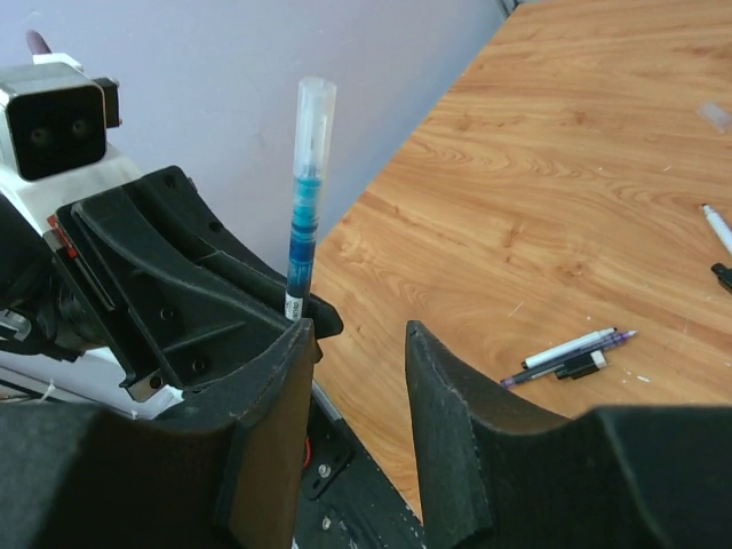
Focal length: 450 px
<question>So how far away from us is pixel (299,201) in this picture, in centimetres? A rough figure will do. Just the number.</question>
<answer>15</answer>
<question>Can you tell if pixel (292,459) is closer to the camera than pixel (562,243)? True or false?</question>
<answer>true</answer>
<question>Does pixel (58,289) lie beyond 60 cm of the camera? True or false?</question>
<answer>false</answer>
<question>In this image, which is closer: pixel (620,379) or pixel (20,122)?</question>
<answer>pixel (20,122)</answer>
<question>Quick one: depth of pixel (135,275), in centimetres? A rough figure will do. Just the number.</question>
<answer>20</answer>
